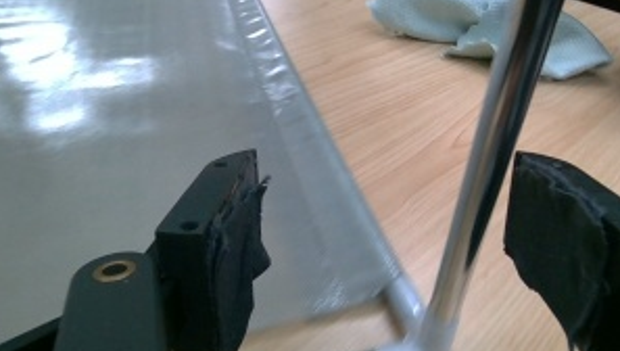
estimated depth of point x=539, y=124: 29 cm
Euclidean point x=222, y=168–point x=282, y=264: 11 cm
camera-to-point x=176, y=220 distance: 8 cm
closest to lens, point x=324, y=301 or point x=297, y=61: point x=324, y=301
point x=222, y=168 distance from lens: 10 cm
